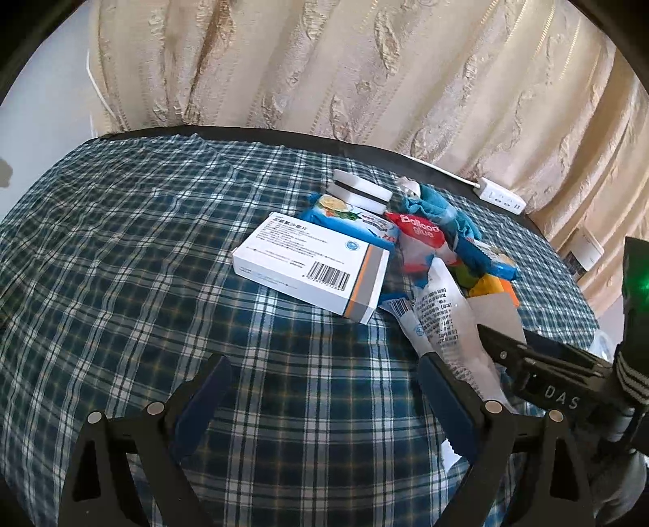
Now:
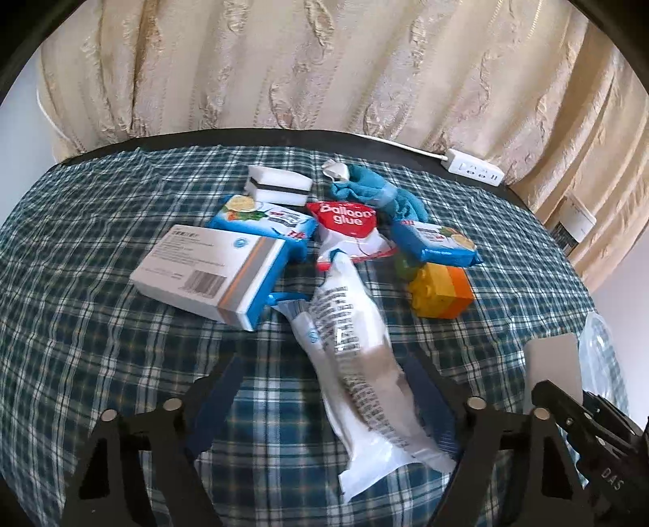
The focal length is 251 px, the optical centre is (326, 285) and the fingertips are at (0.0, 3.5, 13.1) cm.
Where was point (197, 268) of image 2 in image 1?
[317, 260]
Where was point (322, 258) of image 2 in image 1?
[408, 262]
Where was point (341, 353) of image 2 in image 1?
[444, 343]
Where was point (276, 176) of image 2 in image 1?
[366, 184]
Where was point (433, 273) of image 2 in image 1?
[491, 283]
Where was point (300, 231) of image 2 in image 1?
[391, 236]
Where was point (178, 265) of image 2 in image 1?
[295, 253]
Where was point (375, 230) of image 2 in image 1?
[446, 243]
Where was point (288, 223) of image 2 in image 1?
[379, 227]
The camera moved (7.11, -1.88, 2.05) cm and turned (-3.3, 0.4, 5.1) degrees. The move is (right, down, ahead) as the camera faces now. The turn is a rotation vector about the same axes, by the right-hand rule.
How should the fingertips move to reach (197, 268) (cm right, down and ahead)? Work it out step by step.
Same point in image 1: (317, 260)
Lens distortion: too large to triangulate
Depth ≈ 14.9 cm
Right of the camera ≈ -8.5 cm
Down from the camera ≈ -1.1 cm
From the fingertips = (right, down, depth) - fingertips = (-8.5, -1.1, 14.9) - (0.0, 3.5, 13.1) = (-8.5, -4.6, 1.8) cm
Would closing now pinch that exact spot? no
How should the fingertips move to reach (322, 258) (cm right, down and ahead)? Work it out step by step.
Same point in image 1: (408, 262)
Lens distortion: small
Without the rotation = (408, 262) rotated by (3.3, -0.4, -5.1) degrees = (404, 240)
Parallax in x = 404 - 322 = 82 px
Pixels from centre = 404 - 326 = 78 px
Depth = (focal length * move right - pixels from centre * move ahead) / parallax = (251 * 7.11 - 78 * 2.05) / 82 = (1784.61 - 159.9) / 82 = 1624.71 / 82 = 19.8 cm
Right of the camera = (x - centre x) * depth / focal length = (322 - 326) * 19.8 / 251 = -0.3 cm
Down from the camera = (y - centre y) * depth / focal length = (258 - 285) * 19.8 / 251 = -2.1 cm
From the fingertips = (right, down, depth) - fingertips = (-0.3, -2.1, 19.8) - (0.0, 3.5, 13.1) = (-0.3, -5.6, 6.7) cm
Would closing now pinch that exact spot? no
